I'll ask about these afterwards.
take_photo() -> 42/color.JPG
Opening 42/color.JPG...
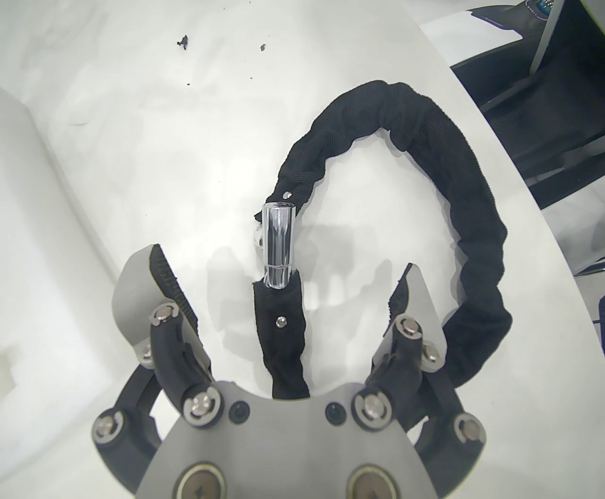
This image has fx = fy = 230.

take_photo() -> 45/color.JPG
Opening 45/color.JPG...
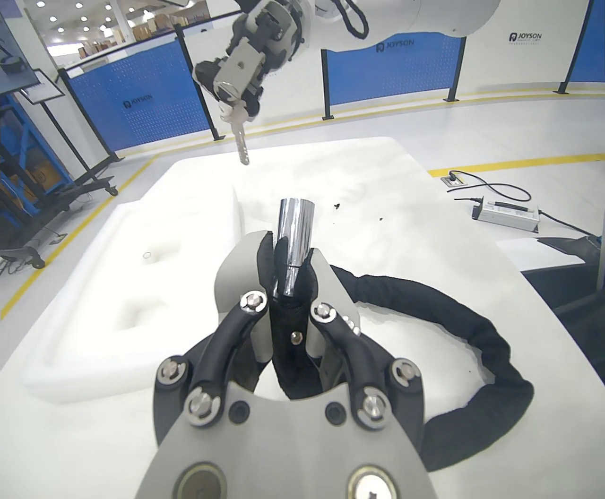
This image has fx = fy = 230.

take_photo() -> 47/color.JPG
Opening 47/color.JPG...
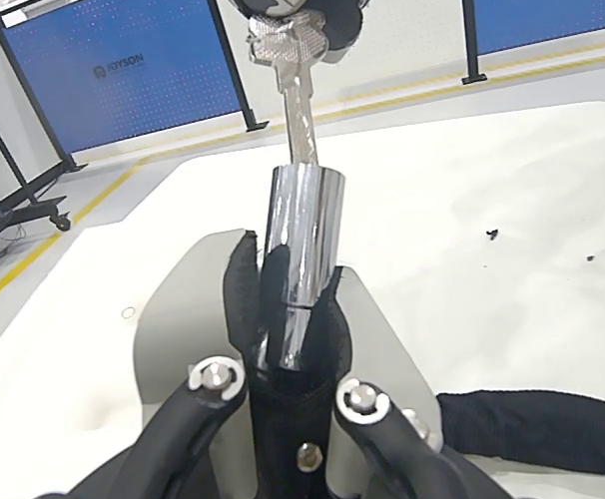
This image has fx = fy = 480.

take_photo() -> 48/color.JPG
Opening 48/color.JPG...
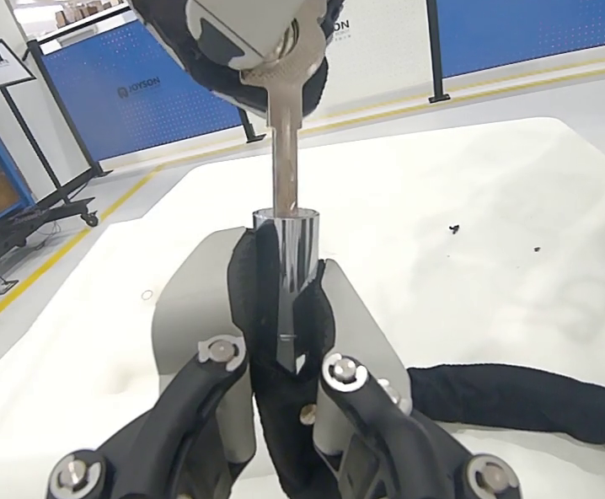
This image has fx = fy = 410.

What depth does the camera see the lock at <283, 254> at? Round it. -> 12 cm
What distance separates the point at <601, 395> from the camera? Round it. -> 19 cm
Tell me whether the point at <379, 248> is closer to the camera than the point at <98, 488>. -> no
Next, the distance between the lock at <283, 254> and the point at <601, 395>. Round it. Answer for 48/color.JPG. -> 18 cm
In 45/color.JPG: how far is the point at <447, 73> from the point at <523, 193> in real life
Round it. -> 200 cm
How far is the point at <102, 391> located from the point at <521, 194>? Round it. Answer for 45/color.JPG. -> 192 cm
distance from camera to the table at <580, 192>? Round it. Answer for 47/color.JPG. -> 42 cm
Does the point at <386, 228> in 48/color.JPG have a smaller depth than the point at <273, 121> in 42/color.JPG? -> no
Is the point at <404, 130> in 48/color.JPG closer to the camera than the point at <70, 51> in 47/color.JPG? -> yes
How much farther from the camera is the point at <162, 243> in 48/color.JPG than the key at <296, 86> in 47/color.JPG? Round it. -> 27 cm
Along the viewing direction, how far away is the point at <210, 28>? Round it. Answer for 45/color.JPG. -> 215 cm
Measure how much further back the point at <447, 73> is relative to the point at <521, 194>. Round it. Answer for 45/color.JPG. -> 109 cm
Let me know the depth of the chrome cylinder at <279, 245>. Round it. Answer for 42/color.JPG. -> 13 cm
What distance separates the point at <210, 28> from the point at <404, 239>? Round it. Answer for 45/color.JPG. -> 308 cm
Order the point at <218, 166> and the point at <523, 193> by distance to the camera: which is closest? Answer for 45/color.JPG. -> the point at <218, 166>
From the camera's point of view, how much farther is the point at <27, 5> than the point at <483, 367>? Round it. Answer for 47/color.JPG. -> 290 cm
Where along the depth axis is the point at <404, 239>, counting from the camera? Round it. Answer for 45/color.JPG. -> 30 cm
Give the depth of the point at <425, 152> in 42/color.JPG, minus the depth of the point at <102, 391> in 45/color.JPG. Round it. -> -4 cm
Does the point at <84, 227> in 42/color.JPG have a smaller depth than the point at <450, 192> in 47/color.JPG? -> yes
